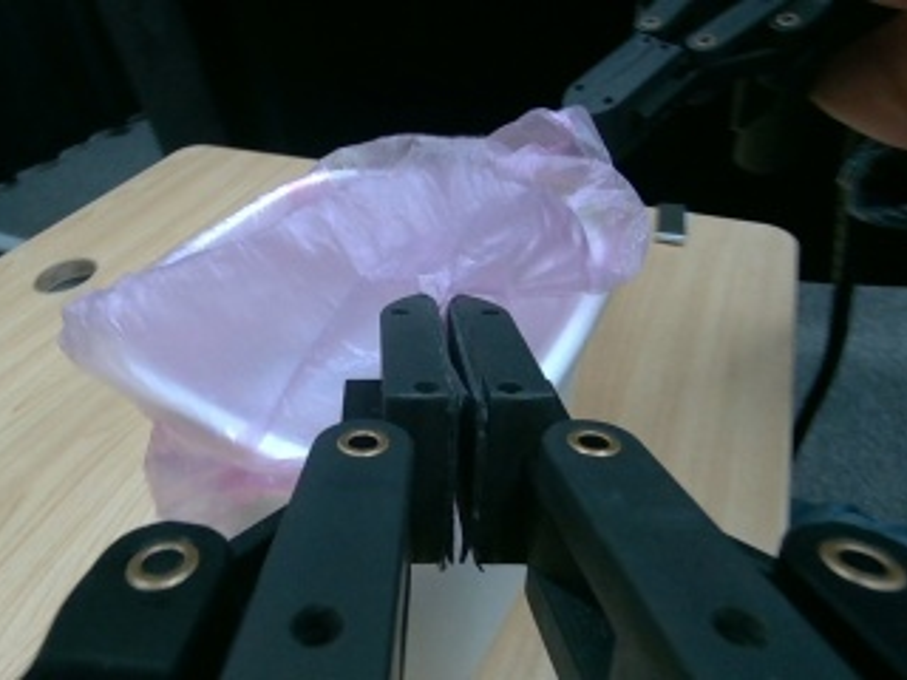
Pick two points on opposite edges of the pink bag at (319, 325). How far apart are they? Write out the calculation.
Real size ≈ 13.8 cm
Edges: (142, 407), (627, 185)
Size in the image = sqrt((627 - 142)^2 + (407 - 185)^2) = 533 px
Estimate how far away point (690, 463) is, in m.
0.307
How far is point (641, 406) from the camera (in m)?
0.338
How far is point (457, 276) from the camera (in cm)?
14.1
